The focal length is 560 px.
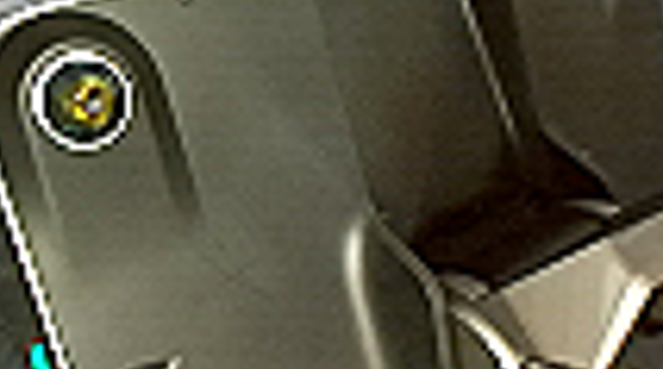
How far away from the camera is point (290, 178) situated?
375 millimetres

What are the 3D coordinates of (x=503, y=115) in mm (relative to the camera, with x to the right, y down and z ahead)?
(159, -65, 552)

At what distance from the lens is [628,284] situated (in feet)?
1.330

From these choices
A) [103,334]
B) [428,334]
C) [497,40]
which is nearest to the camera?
[103,334]

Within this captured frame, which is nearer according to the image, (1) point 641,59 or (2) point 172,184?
(2) point 172,184

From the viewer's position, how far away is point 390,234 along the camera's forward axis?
1.310ft

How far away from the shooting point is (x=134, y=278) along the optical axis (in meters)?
0.318

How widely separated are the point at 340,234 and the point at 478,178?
19.3 centimetres

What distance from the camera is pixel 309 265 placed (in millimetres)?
385

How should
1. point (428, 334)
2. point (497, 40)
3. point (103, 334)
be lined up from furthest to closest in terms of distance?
point (497, 40) > point (428, 334) > point (103, 334)

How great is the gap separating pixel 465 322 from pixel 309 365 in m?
0.107

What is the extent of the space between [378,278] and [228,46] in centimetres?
19.0

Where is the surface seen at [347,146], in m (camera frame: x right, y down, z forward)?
(0.010, -0.027, 0.399)

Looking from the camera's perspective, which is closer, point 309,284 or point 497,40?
point 309,284

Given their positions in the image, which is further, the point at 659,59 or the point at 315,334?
the point at 659,59

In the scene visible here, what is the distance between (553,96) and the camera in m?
0.543

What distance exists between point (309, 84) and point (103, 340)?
0.208 meters

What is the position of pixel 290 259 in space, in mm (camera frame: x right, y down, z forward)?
(-28, 50, 377)

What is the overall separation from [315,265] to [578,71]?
1.109 feet

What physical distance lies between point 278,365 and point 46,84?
22.8cm

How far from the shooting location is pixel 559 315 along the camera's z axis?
15.66 inches

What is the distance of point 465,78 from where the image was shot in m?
0.522

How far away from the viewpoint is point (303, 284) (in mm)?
382
